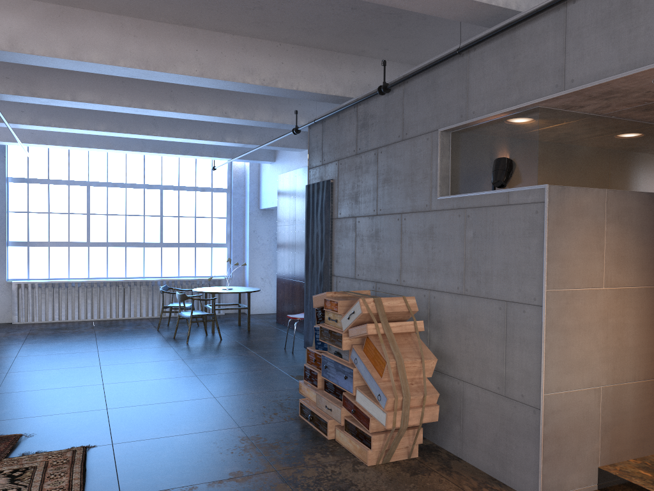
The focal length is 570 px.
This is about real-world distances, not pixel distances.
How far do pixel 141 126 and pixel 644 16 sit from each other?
8.05 meters

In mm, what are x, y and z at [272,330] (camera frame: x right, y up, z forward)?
(-1542, -1417, 11093)

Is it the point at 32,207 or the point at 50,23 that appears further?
the point at 32,207

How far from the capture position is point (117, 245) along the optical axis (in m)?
12.6

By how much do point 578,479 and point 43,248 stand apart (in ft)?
37.9

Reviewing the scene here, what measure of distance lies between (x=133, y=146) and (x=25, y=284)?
12.4ft

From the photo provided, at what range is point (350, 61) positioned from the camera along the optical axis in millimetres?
6710

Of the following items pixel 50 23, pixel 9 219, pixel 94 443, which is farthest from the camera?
pixel 9 219

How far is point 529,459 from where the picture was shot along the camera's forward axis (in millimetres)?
3892

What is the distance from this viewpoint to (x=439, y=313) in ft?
16.0

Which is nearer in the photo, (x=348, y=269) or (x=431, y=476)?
(x=431, y=476)

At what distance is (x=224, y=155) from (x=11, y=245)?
478 cm

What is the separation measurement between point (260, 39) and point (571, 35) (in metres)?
3.73

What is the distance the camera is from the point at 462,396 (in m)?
4.57

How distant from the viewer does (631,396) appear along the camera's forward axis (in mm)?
4170

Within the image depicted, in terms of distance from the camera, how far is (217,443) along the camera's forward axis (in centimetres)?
488

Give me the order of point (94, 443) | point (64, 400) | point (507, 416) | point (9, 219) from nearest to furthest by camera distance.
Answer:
1. point (507, 416)
2. point (94, 443)
3. point (64, 400)
4. point (9, 219)

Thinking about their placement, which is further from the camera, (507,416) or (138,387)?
(138,387)

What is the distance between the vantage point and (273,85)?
6.31 m

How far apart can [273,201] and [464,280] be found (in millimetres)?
8428

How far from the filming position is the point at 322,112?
336 inches

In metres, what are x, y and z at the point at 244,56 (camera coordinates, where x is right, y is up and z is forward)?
(-1.17, 2.19, 6.16)

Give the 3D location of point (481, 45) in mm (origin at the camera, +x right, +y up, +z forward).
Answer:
(1005, 1636, 4353)
